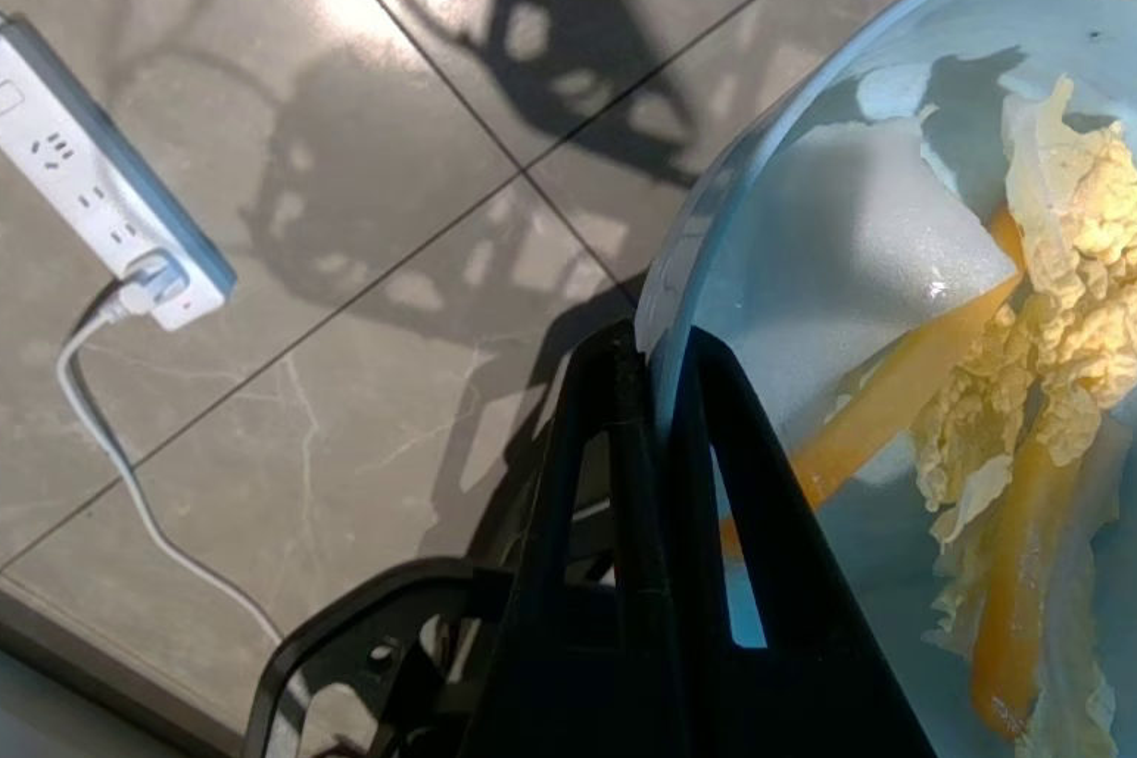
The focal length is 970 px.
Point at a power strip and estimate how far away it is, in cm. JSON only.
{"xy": [13, 86], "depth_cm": 59.5}
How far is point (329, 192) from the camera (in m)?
0.67
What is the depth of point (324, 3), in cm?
60.2
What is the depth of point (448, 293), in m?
0.72
